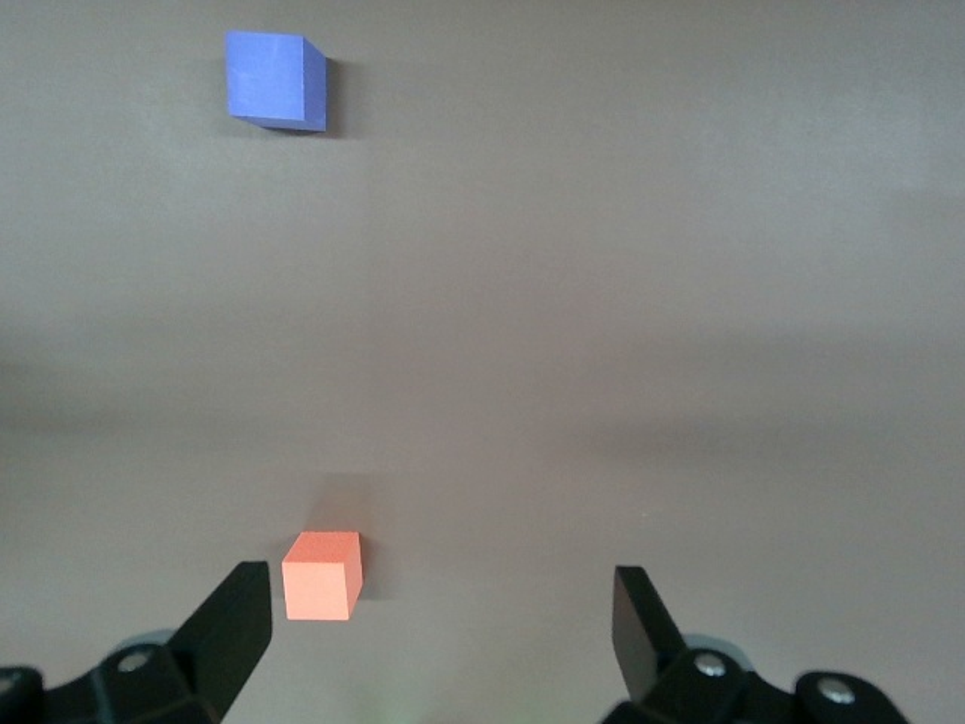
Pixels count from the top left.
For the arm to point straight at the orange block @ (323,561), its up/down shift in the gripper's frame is 0.172 m down.
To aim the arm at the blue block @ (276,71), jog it 0.147 m left and 0.250 m up.
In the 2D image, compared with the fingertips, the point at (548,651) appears lower.
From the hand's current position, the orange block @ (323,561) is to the left.
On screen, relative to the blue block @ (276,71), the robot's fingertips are lower.
